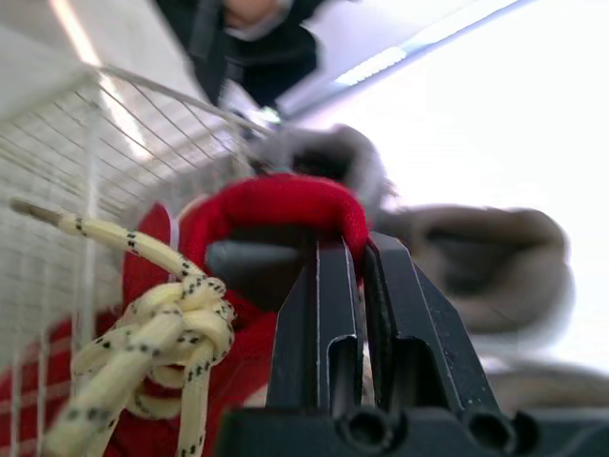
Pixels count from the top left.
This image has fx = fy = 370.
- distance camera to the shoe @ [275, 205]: 0.103 m
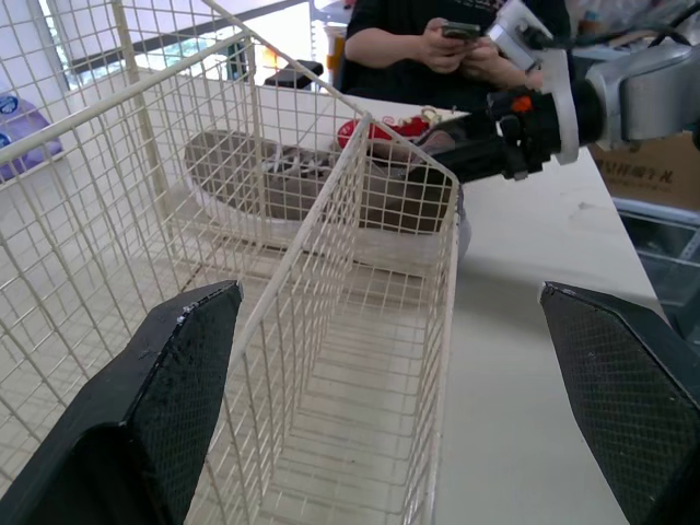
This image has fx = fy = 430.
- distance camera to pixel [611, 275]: 0.394 m
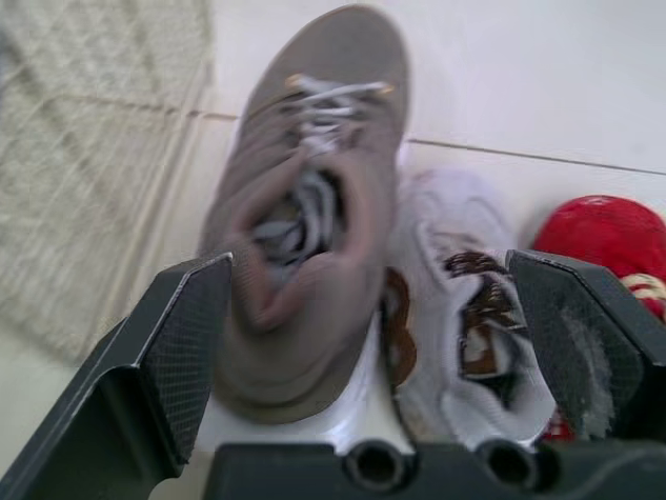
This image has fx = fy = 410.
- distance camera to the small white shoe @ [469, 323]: 0.149 m
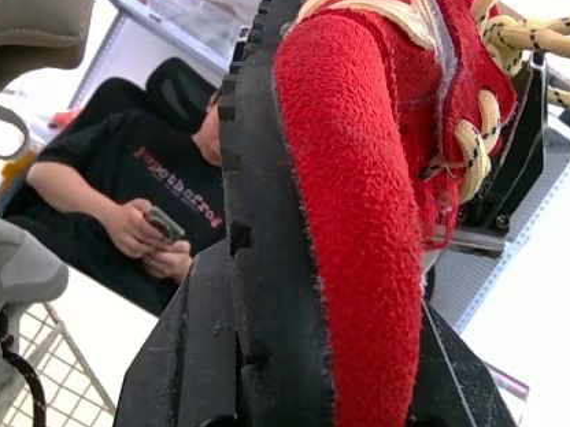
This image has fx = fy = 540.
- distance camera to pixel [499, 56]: 0.119 m
